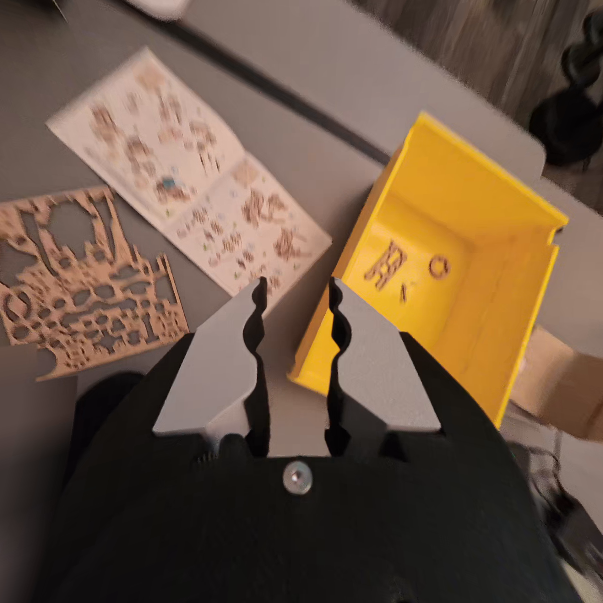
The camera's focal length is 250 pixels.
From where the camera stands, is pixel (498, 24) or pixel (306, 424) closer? pixel (306, 424)
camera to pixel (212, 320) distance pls 100 mm
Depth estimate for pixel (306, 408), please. 324 mm
